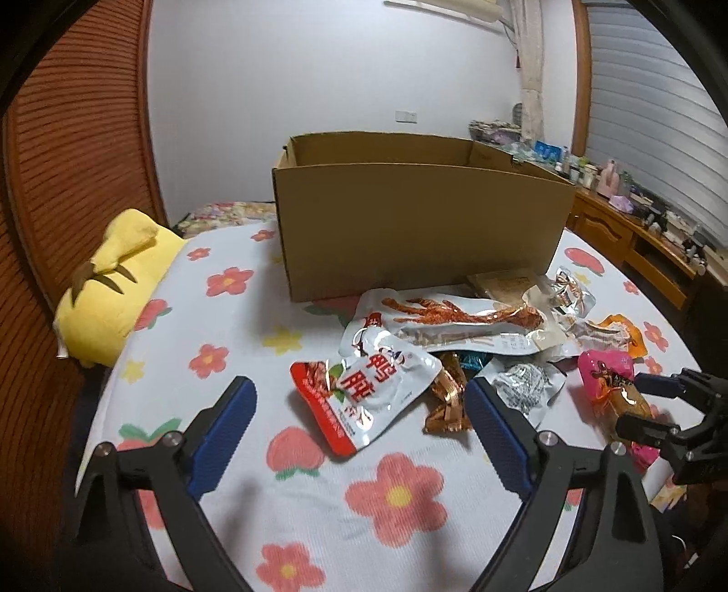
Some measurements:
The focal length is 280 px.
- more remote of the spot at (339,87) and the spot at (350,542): the spot at (339,87)
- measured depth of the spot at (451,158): 40 cm
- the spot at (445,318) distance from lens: 20 cm
